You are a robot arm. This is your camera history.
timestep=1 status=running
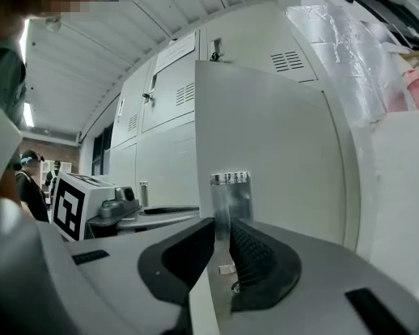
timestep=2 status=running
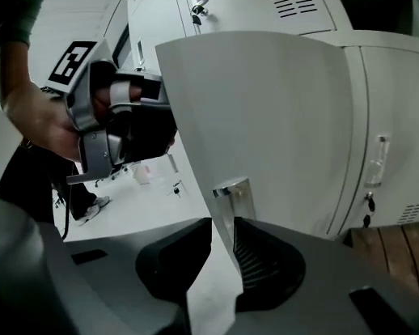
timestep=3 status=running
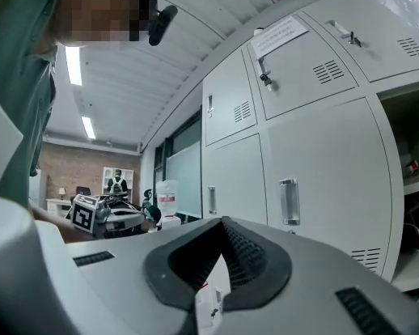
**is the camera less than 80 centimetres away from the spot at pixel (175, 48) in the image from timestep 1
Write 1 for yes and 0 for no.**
1

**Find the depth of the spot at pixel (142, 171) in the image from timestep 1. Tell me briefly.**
Somewhere near 39.0 centimetres.

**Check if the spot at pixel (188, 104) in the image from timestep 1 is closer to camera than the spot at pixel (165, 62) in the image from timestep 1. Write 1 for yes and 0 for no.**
1

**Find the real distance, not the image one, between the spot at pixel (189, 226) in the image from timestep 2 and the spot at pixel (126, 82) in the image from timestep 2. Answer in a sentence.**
It's about 14.0 centimetres.

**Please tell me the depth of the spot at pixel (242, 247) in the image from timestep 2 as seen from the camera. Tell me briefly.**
Looks like 9.1 centimetres.

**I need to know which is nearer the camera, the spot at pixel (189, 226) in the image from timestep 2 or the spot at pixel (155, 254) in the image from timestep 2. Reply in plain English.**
The spot at pixel (155, 254) in the image from timestep 2, by the look of it.

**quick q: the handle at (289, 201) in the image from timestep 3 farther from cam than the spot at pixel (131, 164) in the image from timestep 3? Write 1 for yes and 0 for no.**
0

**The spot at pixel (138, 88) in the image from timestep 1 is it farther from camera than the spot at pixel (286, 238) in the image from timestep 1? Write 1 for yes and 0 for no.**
1

